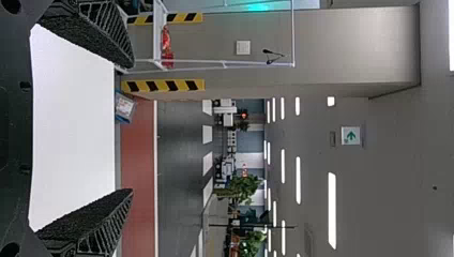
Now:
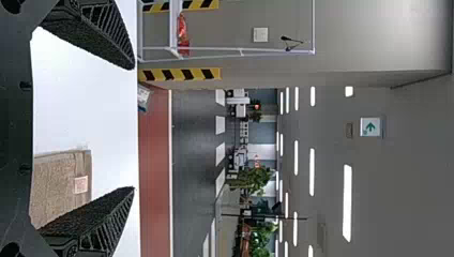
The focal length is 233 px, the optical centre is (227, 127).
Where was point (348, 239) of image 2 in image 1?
[334, 246]
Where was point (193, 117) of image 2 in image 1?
[179, 127]
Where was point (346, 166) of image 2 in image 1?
[330, 174]
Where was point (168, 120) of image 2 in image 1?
[153, 130]
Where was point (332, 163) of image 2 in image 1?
[317, 171]
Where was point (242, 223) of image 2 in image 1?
[231, 233]
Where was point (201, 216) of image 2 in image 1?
[188, 227]
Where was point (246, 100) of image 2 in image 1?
[233, 109]
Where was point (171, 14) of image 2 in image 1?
[155, 27]
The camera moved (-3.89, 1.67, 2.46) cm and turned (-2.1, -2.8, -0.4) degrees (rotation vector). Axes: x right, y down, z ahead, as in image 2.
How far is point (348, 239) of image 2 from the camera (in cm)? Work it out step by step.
Same point in image 1: (334, 246)
Lens distortion: small
Without the rotation = (334, 246) rotated by (2.1, 2.8, 0.4) degrees = (345, 239)
Shift in x = 345 − 348 = -3 px, too small to triangulate
Depth by eye ≈ 380.2 cm
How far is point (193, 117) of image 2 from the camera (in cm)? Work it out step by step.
Same point in image 1: (179, 127)
Lens distortion: small
Without the rotation = (179, 127) rotated by (2.1, 2.8, 0.4) degrees = (191, 118)
Shift in x = 191 − 193 = -2 px, too small to triangulate
Depth by eye ≈ 434.5 cm
